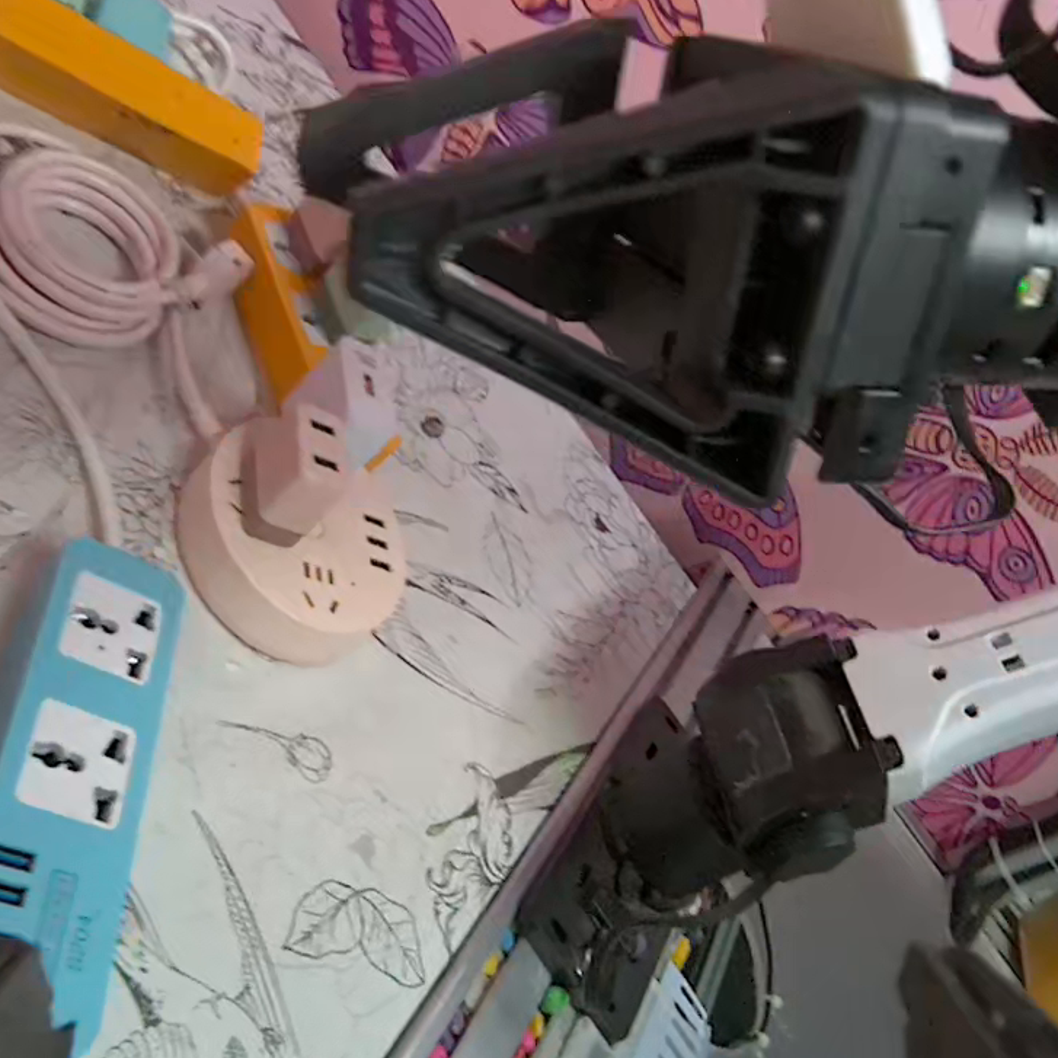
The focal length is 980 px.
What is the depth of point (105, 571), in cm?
35.5
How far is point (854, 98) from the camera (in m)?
0.16
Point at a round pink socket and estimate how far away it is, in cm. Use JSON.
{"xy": [293, 587], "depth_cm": 41.5}
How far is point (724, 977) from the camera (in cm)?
50.5
